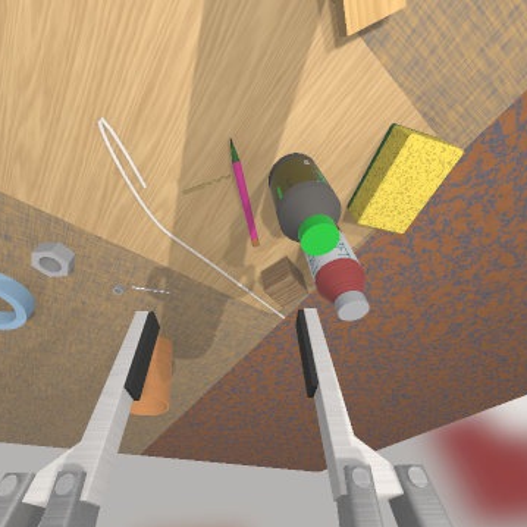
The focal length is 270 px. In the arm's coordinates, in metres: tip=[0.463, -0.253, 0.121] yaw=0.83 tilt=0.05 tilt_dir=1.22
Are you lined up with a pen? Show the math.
Pen: at (244, 195)
Where the gripper would land: (227, 158)
Error right in the picture ≈ 0.015 m
Error up in the picture ≈ -0.037 m
Picture right, in the arm's axes = (cos(yaw), sin(yaw)) = (cos(0.83), sin(0.83)) = (0.675, 0.738)
Picture up, in the arm's axes = (-sin(yaw), cos(yaw)) = (-0.738, 0.675)
Move = error right × picture right + error up × picture up = 0.015 × (0.675, 0.738) + (-0.037) × (-0.738, 0.675) = (0.037, -0.014) m
New position = tip + move = (0.463, -0.253) + (0.037, -0.014) = (0.500, -0.267) m
Distance to move = √(0.037² + (-0.014)²) = 0.040 m
Lined up (within 0.02 m)? 0.040 ≥ 0.02, so no
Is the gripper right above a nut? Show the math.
Nut: at (50, 264)
Where the gripper would land: (227, 158)
Error right in the picture ≈ -0.233 m
Error up in the picture ≈ -0.121 m
Picture right, in the arm's axes = (cos(yaw), sin(yaw)) = (cos(0.83), sin(0.83)) = (0.675, 0.738)
Picture up, in the arm's axes = (-sin(yaw), cos(yaw)) = (-0.738, 0.675)
Move = error right × picture right + error up × picture up = -0.233 × (0.675, 0.738) + (-0.121) × (-0.738, 0.675) = (-0.068, -0.254) m
New position = tip + move = (0.463, -0.253) + (-0.068, -0.254) = (0.395, -0.507) m
Distance to move = √((-0.068)² + (-0.254)²) = 0.263 m
Lined up (within 0.02 m)? 0.263 ≥ 0.02, so no
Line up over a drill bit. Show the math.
Drill bit: at (206, 184)
Where the gripper would land: (227, 158)
Error right in the picture ≈ -0.025 m
Error up in the picture ≈ -0.026 m
Picture right, in the arm's axes = (cos(yaw), sin(yaw)) = (cos(0.83), sin(0.83)) = (0.675, 0.738)
Picture up, in the arm's axes = (-sin(yaw), cos(yaw)) = (-0.738, 0.675)
Move = error right × picture right + error up × picture up = -0.025 × (0.675, 0.738) + (-0.026) × (-0.738, 0.675) = (0.002, -0.036) m
New position = tip + move = (0.463, -0.253) + (0.002, -0.036) = (0.465, -0.289) m
Distance to move = √(0.002² + (-0.036)²) = 0.036 m
Lined up before moving (within 0.02 m)? 0.036 ≥ 0.02, so no
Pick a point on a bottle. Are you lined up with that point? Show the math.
Bottle: at (304, 203)
Where the gripper would land: (227, 158)
Error right in the picture ≈ 0.061 m
Error up in the picture ≈ -0.006 m
Picture right, in the arm's axes = (cos(yaw), sin(yaw)) = (cos(0.83), sin(0.83)) = (0.675, 0.738)
Picture up, in the arm's axes = (-sin(yaw), cos(yaw)) = (-0.738, 0.675)
Move = error right × picture right + error up × picture up = 0.061 × (0.675, 0.738) + (-0.006) × (-0.738, 0.675) = (0.046, 0.041) m
New position = tip + move = (0.463, -0.253) + (0.046, 0.041) = (0.509, -0.212) m
Distance to move = √(0.046² + 0.041²) = 0.062 m
Lined up (within 0.02 m)? 0.062 ≥ 0.02, so no
